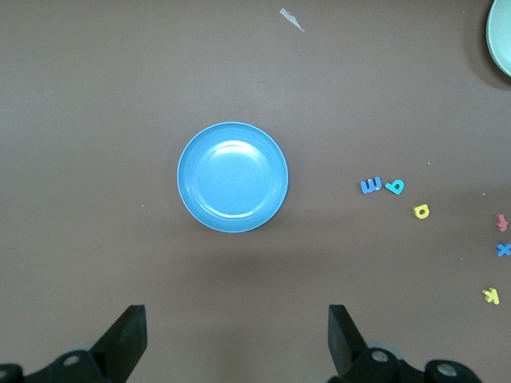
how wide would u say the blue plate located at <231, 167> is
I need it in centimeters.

19.6 cm

